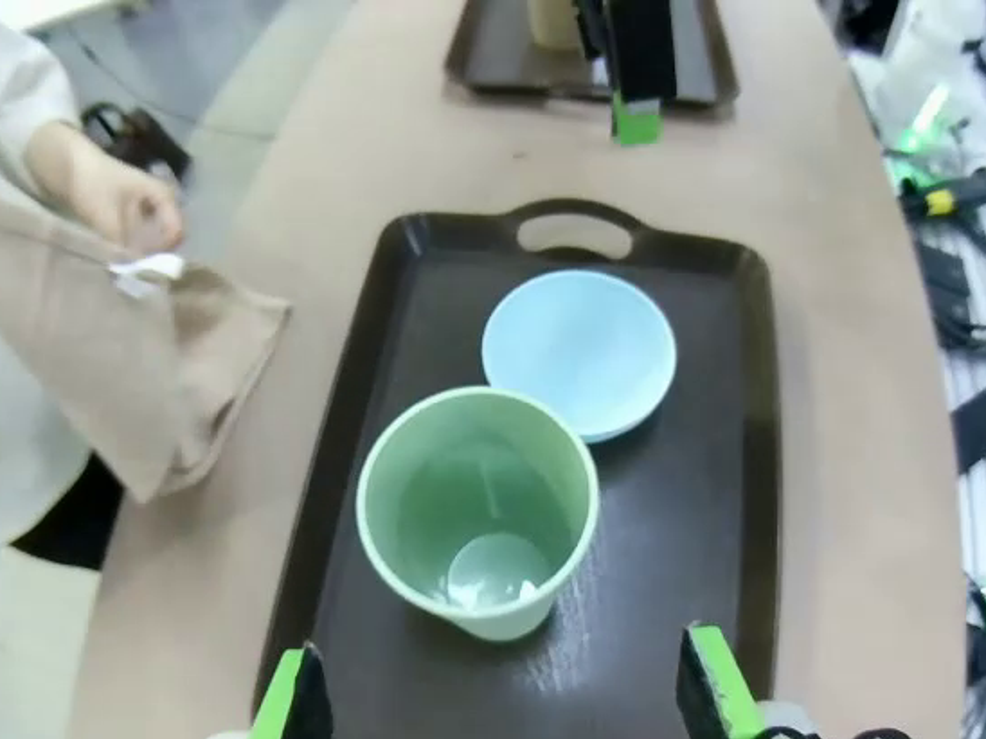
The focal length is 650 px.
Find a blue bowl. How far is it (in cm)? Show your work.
Location: (580, 351)
Opposite edges: (502, 299), (664, 396)
Apparent size = √((664 - 502)² + (396 - 299)²) = 189 px
True size ≈ 11.5 cm
Distance = focal length · true size / apparent size = 650 · 11.5 / 189 = 39.6 cm
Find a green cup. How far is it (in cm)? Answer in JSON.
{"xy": [477, 515], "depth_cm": 35.2}
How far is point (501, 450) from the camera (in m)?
0.284
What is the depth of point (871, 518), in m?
0.372
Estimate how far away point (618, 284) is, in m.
0.393
